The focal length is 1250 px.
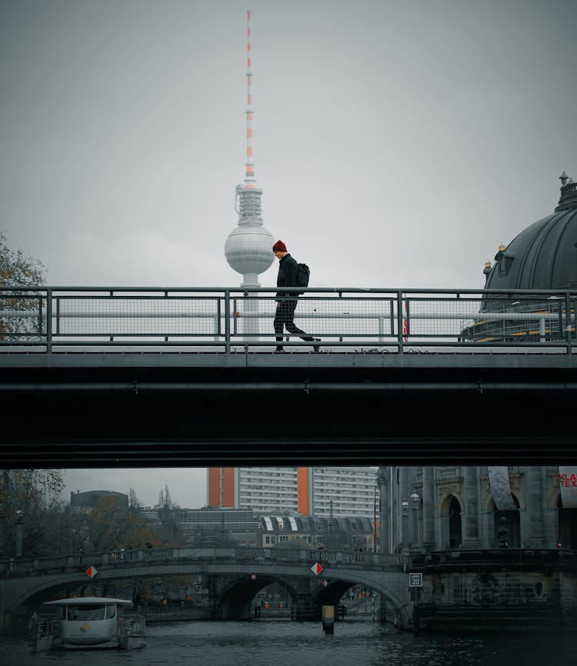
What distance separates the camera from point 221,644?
7581cm

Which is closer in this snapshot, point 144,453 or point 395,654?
point 144,453

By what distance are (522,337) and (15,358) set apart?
11584 millimetres

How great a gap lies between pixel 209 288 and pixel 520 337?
793cm

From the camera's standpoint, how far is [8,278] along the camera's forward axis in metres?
59.0

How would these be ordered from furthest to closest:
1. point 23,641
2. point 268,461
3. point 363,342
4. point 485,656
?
point 23,641 > point 485,656 > point 268,461 > point 363,342

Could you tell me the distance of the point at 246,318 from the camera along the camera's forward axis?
2605 cm

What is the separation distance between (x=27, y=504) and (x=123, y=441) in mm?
56519

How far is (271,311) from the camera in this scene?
26.2m

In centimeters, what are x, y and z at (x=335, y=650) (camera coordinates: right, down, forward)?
(248, 1692, 6656)

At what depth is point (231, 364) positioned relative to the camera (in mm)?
22797

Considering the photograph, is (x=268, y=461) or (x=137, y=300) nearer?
(x=137, y=300)

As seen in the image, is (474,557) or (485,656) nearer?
(485,656)

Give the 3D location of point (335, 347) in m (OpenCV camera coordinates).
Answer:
(0.94, 0.28, 24.89)

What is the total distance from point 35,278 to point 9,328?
45.6 ft

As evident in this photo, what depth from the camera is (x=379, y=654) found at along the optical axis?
61438 millimetres

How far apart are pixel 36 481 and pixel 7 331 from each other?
1644 cm

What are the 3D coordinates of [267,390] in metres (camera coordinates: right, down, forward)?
(-0.39, 1.06, 23.14)

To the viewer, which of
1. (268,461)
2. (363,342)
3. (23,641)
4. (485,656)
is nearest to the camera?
(363,342)

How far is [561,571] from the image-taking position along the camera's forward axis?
77688mm

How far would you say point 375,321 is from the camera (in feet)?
86.0

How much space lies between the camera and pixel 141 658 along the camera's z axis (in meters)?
60.2

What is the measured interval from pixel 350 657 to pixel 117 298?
3890 cm
